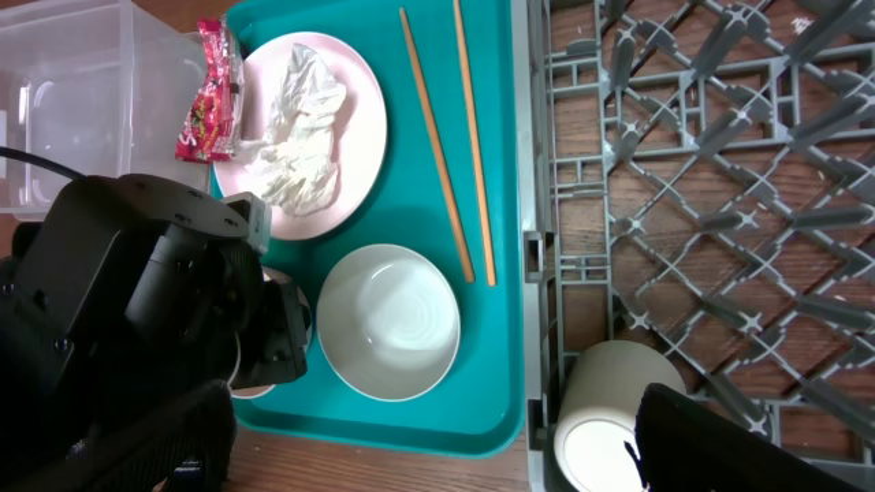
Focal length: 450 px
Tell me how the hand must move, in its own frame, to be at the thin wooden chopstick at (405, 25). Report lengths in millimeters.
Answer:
left by 27, then up by 85, then forward by 347
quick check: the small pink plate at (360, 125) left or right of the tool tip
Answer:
left
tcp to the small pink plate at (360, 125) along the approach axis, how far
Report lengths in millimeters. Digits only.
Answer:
322
